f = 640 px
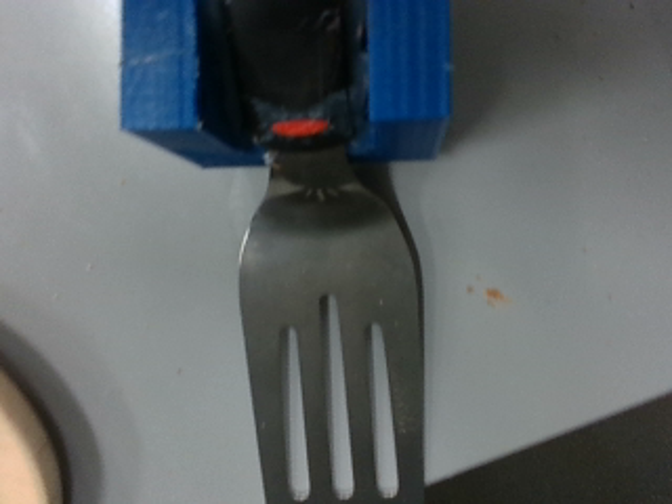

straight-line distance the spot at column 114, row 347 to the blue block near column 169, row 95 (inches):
3
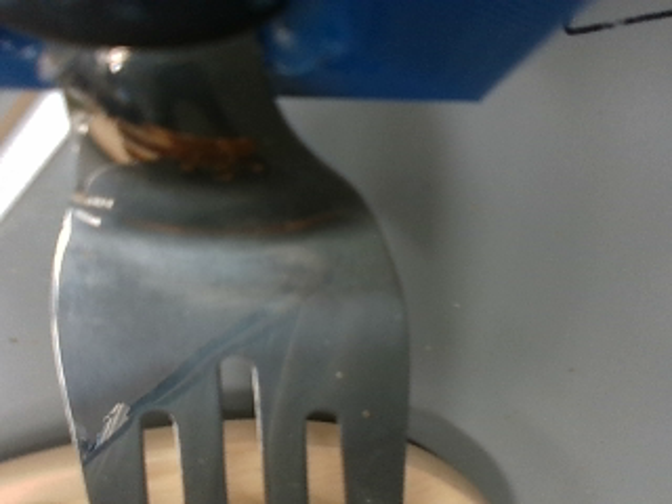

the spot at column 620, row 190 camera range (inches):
5
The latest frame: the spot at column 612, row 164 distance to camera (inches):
5
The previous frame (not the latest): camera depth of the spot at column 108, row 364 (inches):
6
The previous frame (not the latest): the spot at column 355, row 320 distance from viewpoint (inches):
6
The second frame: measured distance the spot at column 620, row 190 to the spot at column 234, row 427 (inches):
4
